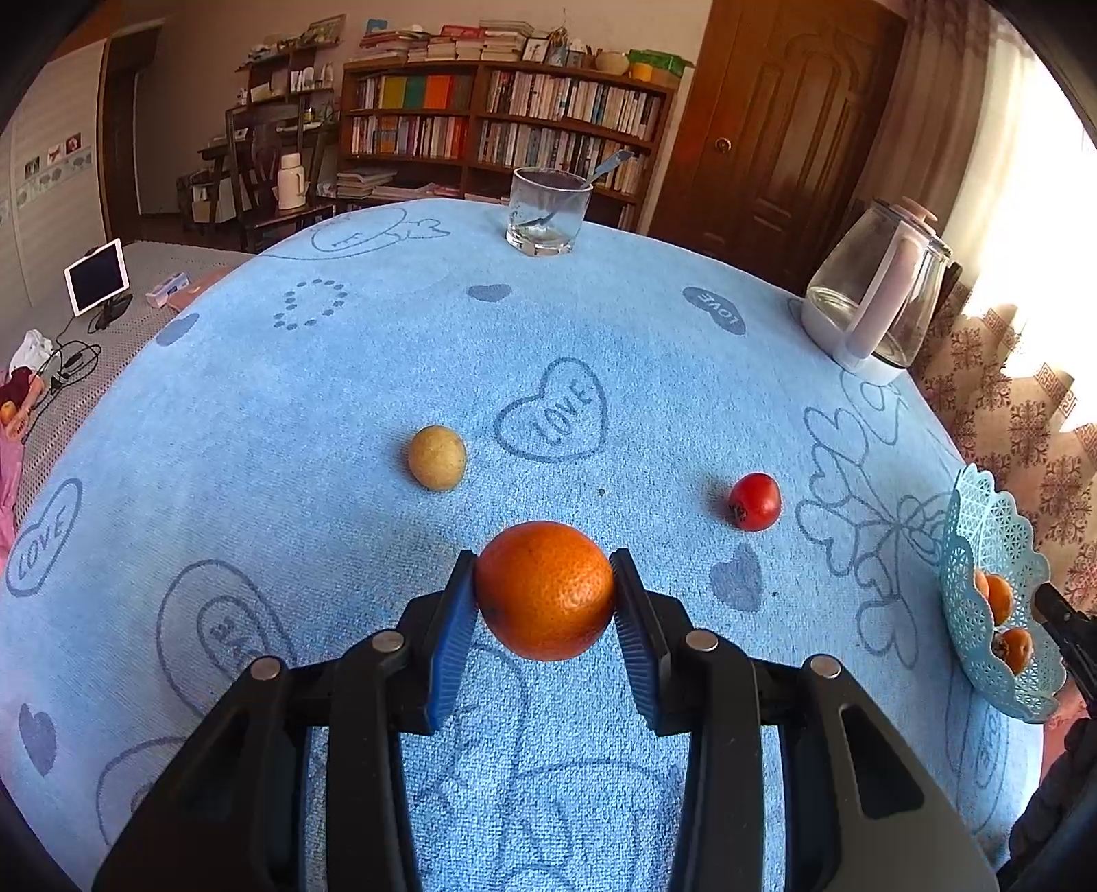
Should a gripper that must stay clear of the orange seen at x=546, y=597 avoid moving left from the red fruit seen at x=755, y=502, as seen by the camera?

Yes

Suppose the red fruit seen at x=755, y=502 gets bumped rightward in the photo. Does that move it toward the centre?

No

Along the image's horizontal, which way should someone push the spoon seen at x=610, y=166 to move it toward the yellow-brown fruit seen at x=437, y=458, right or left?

Left

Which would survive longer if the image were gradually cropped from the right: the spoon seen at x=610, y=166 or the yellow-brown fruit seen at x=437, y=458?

The yellow-brown fruit

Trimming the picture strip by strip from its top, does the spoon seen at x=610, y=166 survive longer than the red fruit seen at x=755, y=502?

No

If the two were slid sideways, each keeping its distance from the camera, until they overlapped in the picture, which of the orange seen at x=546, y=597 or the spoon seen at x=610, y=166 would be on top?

The orange

